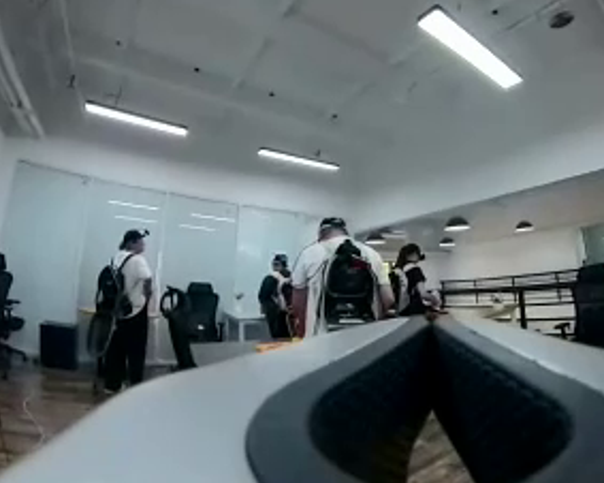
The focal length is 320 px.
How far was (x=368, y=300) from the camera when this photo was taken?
1693 mm

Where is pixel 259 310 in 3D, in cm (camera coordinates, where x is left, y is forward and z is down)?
(61.5, 489.7, 97.8)

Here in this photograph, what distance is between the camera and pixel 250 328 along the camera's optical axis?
4.633 metres

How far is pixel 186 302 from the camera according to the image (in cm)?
204.4

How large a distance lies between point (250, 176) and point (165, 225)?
159.8cm

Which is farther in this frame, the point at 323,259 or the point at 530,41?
the point at 530,41

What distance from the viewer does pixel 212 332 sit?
16.558 ft

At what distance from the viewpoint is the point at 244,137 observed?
5.665 m

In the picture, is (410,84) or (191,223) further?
(191,223)

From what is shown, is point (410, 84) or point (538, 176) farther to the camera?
point (410, 84)

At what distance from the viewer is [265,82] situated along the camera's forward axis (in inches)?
171.10

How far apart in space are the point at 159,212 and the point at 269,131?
229.6 centimetres

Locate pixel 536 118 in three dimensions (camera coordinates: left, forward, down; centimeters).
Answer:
(-285.2, 304.7, -147.4)

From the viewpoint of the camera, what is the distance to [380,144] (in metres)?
5.774

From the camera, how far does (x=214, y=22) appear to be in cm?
324.5

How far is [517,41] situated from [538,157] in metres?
1.483

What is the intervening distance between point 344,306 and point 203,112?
4390 mm
